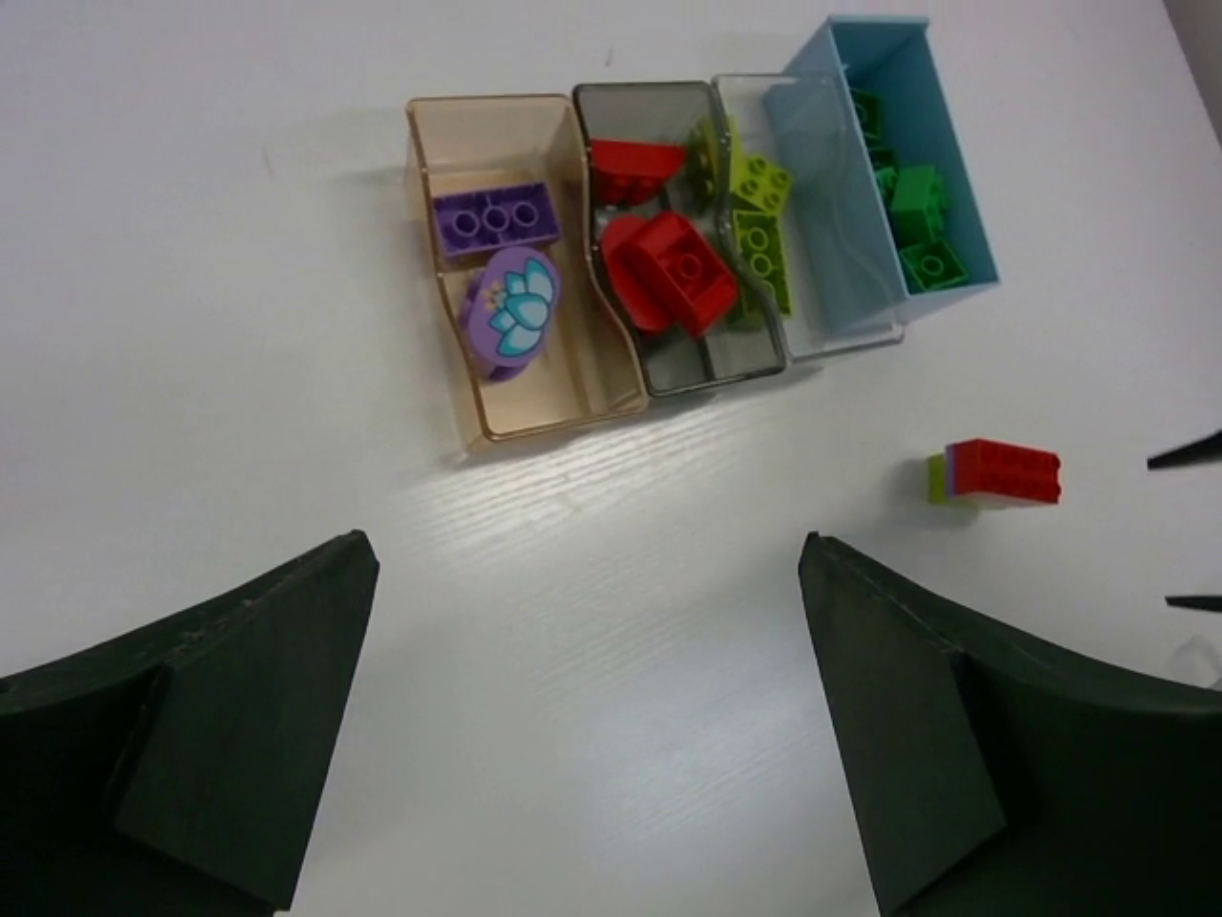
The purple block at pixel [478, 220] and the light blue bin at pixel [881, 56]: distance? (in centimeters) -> 28.1 centimeters.
